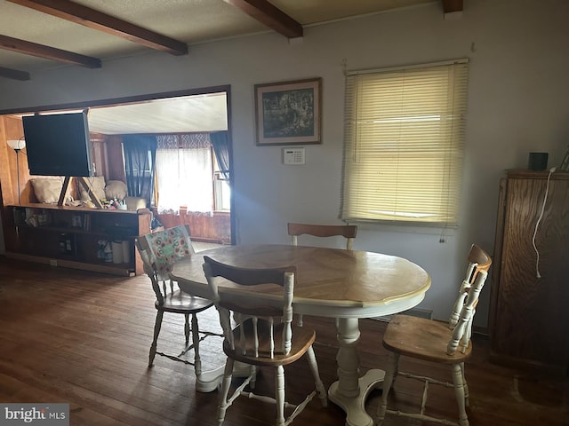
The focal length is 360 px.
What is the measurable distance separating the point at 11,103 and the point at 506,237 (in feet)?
19.8

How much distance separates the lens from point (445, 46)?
2641 mm

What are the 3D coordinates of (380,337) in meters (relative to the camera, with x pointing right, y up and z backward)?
(0.74, -0.96, -2.79)

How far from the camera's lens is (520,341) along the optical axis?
7.65ft

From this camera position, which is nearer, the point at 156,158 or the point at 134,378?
the point at 134,378

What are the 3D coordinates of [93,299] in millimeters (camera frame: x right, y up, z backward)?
(-1930, -877, -3674)

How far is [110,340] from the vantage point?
2.80m

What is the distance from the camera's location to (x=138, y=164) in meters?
7.87

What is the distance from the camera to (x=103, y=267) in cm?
461

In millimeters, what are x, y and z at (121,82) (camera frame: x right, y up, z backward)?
(-1813, 1457, -4035)

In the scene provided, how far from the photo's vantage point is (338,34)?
2.97m

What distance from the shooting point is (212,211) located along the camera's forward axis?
6977 millimetres

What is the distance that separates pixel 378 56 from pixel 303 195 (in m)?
1.29

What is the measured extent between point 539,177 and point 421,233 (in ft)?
2.95

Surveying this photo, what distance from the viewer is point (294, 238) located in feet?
9.22

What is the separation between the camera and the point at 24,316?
128 inches

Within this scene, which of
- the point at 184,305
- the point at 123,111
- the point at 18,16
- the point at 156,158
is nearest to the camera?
the point at 184,305

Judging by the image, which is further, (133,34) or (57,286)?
(57,286)

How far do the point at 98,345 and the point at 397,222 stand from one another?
2.49 m

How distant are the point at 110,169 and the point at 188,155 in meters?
2.33

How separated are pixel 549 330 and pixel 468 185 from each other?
1.07 meters

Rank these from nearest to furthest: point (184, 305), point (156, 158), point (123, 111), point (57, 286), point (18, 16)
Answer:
point (184, 305)
point (18, 16)
point (57, 286)
point (123, 111)
point (156, 158)

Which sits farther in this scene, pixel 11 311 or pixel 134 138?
pixel 134 138
